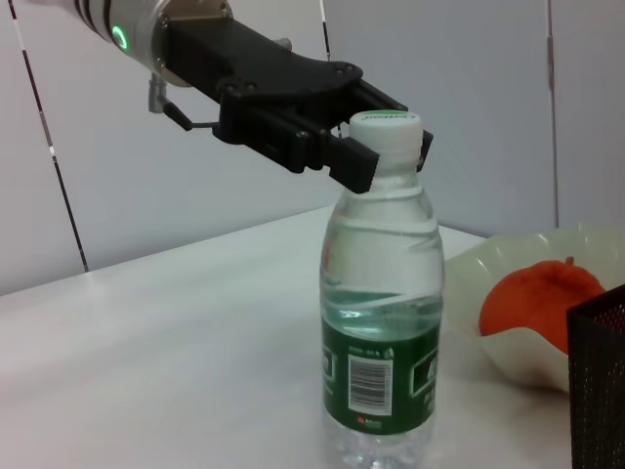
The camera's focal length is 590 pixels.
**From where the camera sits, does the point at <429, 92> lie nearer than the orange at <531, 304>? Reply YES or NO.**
NO.

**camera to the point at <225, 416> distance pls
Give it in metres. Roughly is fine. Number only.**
0.41

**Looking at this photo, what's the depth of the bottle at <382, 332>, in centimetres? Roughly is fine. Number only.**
29

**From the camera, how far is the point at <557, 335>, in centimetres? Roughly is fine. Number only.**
36

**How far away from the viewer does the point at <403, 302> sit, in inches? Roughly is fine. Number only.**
11

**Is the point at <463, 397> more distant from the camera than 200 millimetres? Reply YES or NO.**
YES.

